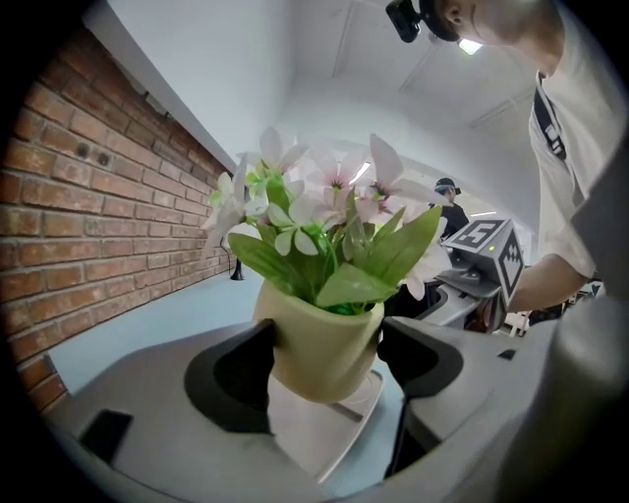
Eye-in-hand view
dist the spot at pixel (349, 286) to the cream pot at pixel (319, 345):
42 mm
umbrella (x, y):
not found
